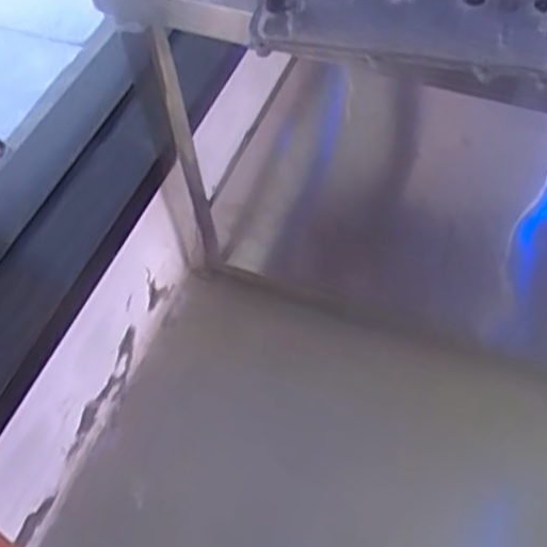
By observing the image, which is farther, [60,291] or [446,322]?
[446,322]

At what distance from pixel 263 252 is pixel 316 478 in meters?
0.509

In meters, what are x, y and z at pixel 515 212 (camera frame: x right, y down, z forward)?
(0.496, -0.125, 1.491)

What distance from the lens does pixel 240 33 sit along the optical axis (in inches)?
36.40

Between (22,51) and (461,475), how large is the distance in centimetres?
163.3

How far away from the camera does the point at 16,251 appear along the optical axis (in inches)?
53.78

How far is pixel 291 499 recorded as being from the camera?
165.6 centimetres

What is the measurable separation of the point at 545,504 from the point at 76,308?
3.151 feet

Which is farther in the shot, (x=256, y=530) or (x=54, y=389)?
(x=256, y=530)

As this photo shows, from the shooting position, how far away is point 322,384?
1602 millimetres

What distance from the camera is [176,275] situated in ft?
5.039

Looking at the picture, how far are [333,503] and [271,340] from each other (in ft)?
1.228

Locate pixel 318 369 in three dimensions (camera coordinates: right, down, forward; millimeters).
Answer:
(97, 202, 1596)

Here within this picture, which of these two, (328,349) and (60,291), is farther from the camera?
(328,349)

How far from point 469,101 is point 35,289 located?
871 millimetres

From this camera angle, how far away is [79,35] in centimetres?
212.8

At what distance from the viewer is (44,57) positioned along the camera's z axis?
2067mm

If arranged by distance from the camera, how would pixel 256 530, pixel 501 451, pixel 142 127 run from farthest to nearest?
pixel 256 530
pixel 501 451
pixel 142 127

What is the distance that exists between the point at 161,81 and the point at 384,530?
3.337 feet

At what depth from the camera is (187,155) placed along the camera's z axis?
127.9 cm

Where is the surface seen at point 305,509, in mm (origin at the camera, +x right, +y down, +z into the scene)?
(72, 507, 1641)

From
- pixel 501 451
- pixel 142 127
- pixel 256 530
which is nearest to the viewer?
pixel 142 127

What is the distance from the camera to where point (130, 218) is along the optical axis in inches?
51.67
